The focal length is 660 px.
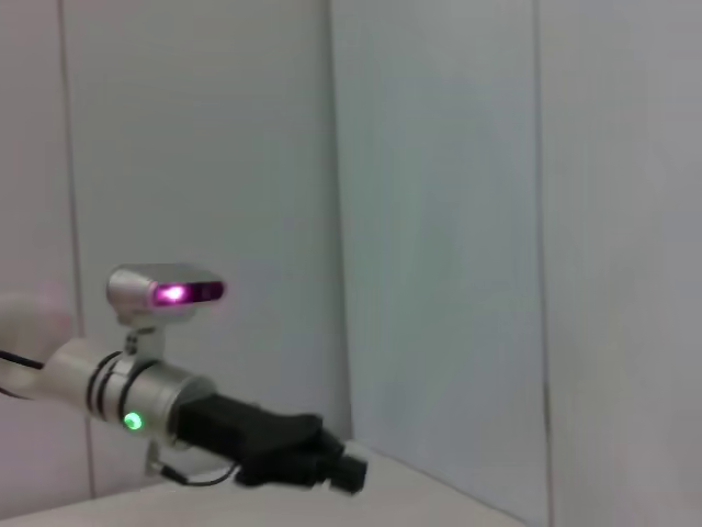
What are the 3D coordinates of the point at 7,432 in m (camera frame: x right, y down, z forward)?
(-0.404, 0.191, 0.771)

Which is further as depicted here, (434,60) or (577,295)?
(434,60)

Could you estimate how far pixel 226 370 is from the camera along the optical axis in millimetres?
908

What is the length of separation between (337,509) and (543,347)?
1.008ft

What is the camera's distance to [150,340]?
1.804 feet

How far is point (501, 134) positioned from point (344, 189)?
0.33 meters

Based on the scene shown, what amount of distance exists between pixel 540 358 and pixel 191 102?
544 mm

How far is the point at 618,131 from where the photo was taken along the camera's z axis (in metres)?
0.55

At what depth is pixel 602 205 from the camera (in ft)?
1.88

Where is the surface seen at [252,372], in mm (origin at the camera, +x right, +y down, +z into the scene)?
(-148, 149, 927)

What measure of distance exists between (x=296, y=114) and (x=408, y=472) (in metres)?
0.51

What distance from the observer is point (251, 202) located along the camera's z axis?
0.92 meters

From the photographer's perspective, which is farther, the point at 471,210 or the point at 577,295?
the point at 471,210

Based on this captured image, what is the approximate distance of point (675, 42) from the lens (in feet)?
1.65

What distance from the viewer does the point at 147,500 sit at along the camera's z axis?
81.4 cm

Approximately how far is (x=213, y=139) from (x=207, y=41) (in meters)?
0.13

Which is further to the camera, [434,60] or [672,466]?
[434,60]

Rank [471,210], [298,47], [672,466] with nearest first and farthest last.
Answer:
[672,466], [471,210], [298,47]

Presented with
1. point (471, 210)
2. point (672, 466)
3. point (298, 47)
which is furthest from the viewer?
point (298, 47)

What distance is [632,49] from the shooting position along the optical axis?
0.54 m

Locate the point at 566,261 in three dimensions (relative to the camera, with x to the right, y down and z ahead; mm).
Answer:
(191, -4, 614)

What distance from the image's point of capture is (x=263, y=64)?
3.018 ft

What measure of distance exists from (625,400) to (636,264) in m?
0.12
